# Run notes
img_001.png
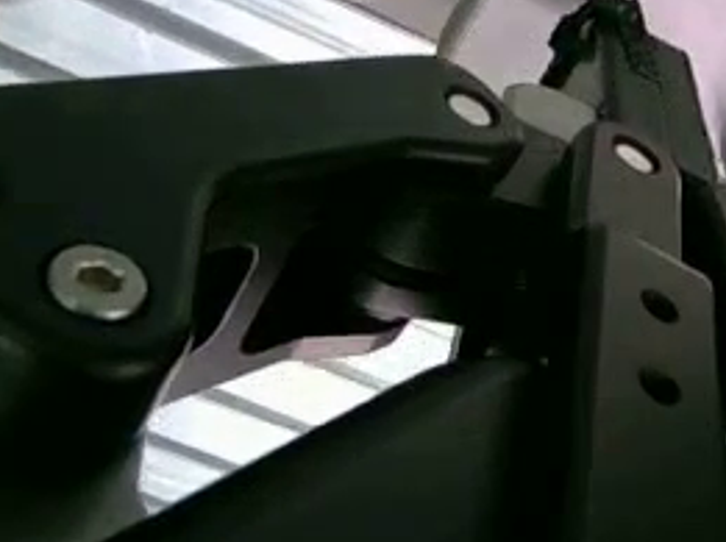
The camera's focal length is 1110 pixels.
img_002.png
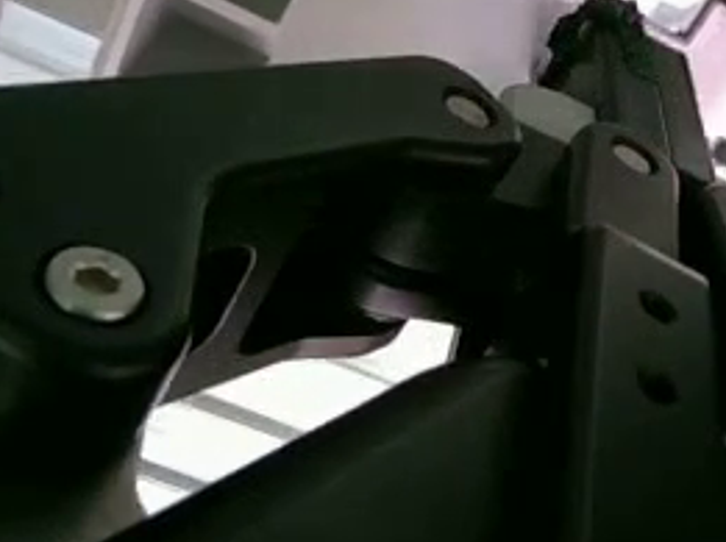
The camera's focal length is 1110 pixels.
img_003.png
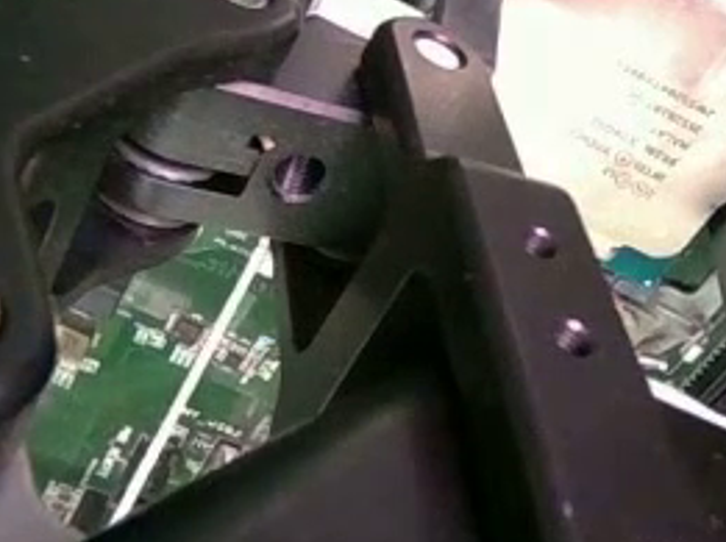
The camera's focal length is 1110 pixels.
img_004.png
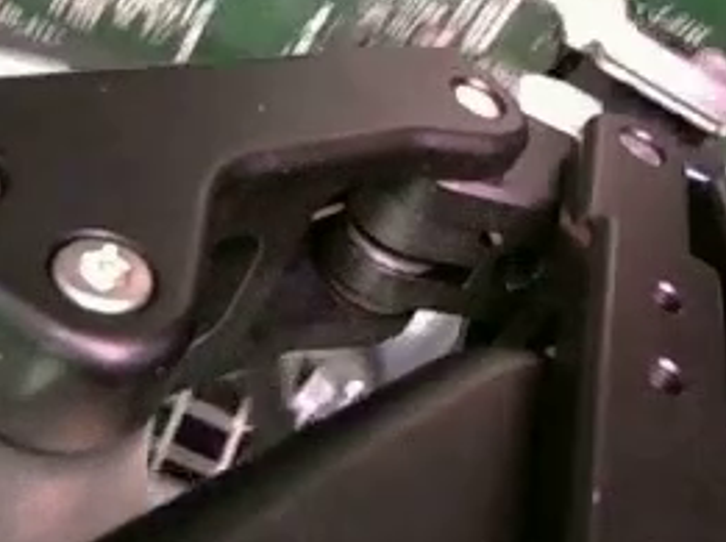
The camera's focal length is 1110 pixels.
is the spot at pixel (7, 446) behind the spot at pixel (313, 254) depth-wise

no

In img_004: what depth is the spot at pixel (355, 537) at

7.2cm

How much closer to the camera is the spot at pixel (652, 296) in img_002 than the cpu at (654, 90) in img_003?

4.4cm

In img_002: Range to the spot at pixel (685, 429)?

8.2cm

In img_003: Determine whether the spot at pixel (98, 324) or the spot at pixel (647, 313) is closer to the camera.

the spot at pixel (647, 313)

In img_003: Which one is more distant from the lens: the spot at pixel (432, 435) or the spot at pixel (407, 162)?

the spot at pixel (407, 162)

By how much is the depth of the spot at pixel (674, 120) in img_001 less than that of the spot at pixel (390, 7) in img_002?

12.8cm

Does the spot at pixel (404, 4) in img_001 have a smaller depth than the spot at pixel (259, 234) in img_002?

no

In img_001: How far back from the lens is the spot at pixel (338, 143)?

10.4cm

